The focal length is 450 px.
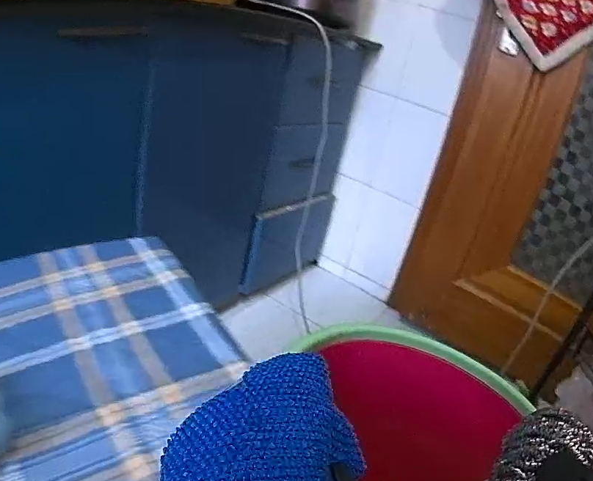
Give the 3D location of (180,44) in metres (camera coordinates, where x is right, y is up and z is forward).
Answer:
(-0.187, 0.351, 0.719)

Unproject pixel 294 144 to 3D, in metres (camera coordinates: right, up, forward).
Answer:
(-0.002, 0.250, 1.159)

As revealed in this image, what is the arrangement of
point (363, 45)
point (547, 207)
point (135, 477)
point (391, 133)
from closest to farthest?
1. point (135, 477)
2. point (547, 207)
3. point (363, 45)
4. point (391, 133)

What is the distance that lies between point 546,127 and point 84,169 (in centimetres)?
103.5

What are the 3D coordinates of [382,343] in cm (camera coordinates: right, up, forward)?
(7.6, -8.9, 38.9)

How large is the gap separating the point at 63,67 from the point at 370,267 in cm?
113.4

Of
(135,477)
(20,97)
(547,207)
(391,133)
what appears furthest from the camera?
(391,133)

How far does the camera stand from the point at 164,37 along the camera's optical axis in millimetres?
682

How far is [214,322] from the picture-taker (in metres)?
0.312

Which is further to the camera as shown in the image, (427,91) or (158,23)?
(427,91)

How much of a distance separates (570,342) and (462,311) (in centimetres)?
73.2

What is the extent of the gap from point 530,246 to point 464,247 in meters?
0.190

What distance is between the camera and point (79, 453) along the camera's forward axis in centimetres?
19.3

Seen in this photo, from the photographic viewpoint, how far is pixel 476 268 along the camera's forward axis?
1.211 m

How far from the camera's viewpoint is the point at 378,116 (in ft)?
4.319

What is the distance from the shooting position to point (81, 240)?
0.709m

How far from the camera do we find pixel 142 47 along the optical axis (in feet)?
2.150

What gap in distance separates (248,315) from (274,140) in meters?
0.491

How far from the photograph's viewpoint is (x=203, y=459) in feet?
0.279

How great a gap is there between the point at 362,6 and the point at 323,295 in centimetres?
91.8

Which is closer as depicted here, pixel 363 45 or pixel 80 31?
pixel 80 31

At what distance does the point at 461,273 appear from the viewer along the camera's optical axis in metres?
1.241

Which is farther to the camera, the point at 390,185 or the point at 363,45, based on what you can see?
the point at 390,185
